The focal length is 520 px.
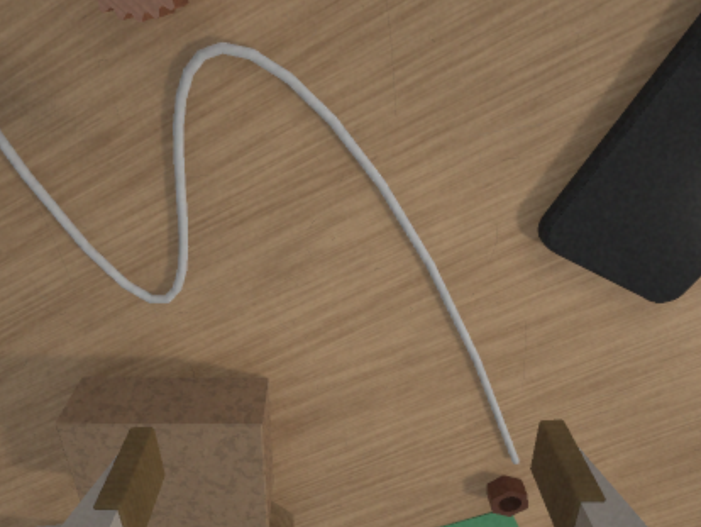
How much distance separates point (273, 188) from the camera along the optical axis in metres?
0.20

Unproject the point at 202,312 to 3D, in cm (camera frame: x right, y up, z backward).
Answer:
(-6.6, -2.2, -22.8)

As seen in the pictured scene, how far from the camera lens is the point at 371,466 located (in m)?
0.28

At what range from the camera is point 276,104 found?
0.605ft

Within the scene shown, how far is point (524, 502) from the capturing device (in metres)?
0.29

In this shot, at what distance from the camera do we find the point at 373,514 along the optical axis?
0.30 metres

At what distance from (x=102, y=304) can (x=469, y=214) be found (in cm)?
16.1

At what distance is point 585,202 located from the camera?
201mm

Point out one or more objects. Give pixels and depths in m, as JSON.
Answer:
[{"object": "nut", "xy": [503, 490], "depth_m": 0.285}, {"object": "box", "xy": [192, 443], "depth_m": 0.226}, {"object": "phone", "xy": [679, 155], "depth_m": 0.193}]

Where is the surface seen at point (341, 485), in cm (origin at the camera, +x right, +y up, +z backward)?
(-0.5, -12.2, -29.0)

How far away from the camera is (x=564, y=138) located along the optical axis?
0.644 ft

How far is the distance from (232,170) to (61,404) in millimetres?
152

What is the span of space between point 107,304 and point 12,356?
2.25 inches

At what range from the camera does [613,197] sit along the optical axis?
20.0cm
